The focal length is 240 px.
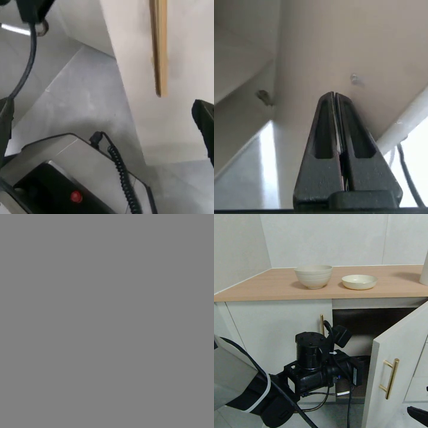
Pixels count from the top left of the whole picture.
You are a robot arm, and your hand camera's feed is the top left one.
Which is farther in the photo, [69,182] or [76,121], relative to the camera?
[76,121]

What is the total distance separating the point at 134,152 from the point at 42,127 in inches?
14.69

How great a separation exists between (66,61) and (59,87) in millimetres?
115

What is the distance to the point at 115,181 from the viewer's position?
58.1cm

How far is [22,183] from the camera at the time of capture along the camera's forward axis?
23.83 inches

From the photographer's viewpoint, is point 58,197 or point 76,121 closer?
point 58,197

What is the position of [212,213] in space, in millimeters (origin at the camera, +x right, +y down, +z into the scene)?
(293, 297, 672)

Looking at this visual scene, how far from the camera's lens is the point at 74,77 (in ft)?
3.227

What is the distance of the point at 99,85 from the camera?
0.941m

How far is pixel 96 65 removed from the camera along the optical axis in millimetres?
986

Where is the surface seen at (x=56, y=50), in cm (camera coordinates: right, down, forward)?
(-19.5, -21.9, 90.5)

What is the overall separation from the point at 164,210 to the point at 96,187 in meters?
0.259

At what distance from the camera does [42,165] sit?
628 millimetres

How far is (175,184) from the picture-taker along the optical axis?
2.378 ft

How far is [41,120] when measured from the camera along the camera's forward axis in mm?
930

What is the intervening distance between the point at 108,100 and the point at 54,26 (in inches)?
13.21

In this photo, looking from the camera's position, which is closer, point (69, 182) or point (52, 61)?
point (69, 182)
